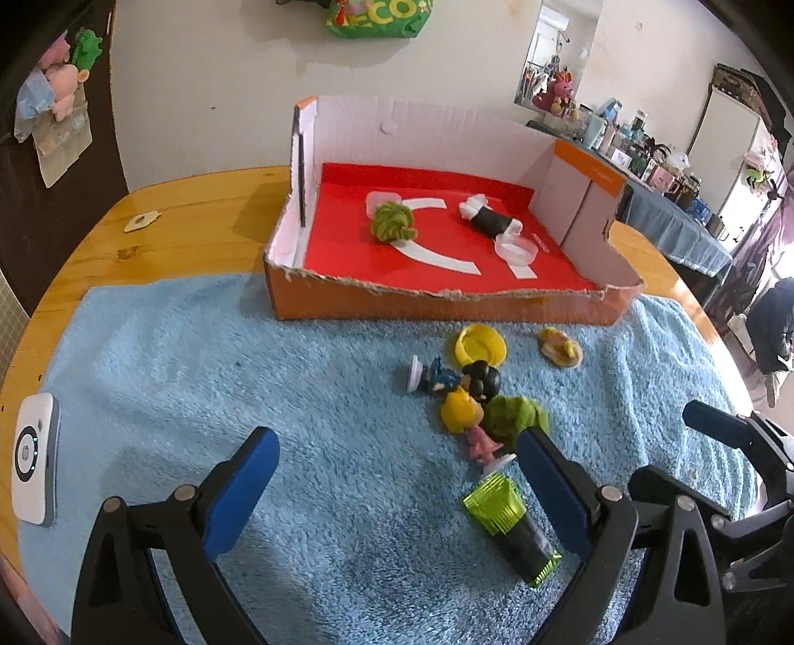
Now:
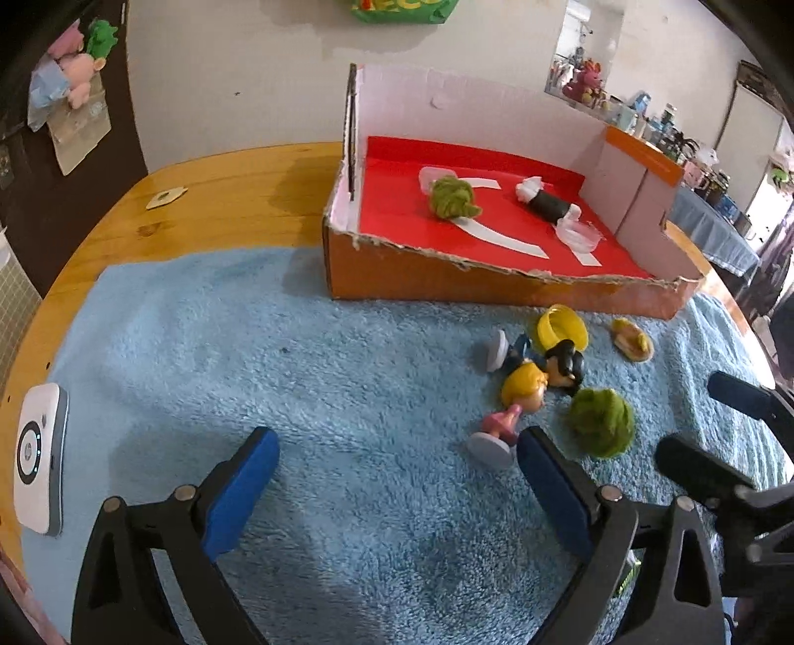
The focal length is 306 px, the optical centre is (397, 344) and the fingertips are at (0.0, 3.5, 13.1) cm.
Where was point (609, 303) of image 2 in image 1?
[539, 313]
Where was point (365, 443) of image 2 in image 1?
[298, 438]
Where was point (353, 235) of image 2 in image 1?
[286, 269]
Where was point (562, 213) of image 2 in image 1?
[503, 229]
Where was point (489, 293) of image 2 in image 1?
[412, 311]
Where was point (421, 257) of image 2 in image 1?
[340, 286]
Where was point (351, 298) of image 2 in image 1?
[293, 319]
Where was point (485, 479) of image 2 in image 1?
[399, 471]
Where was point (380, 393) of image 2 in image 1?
[312, 399]
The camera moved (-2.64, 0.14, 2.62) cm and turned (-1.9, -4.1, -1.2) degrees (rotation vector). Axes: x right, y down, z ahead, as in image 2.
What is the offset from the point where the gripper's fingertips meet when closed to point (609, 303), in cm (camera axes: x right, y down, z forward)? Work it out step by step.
In image 1: (539, 313)
Lens distortion: too large to triangulate
Depth ≈ 16.4 cm
Right of the camera ≈ 13.9 cm
Down from the camera ≈ -2.6 cm
From the fingertips = (right, down, depth) - fingertips = (13.9, -2.6, 16.4) - (0.0, 3.5, 13.1) = (13.9, -6.1, 3.3) cm
If I closed now, would that point be between the fingertips? no
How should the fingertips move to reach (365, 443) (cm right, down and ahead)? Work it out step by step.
In image 1: (298, 438)
Lens distortion: too large to triangulate
Depth ≈ 11.7 cm
Right of the camera ≈ -1.3 cm
Down from the camera ≈ 4.0 cm
From the fingertips = (right, down, depth) - fingertips = (-1.3, 4.0, 11.7) - (0.0, 3.5, 13.1) = (-1.3, 0.5, -1.4) cm
If I closed now, would that point be between the fingertips? yes
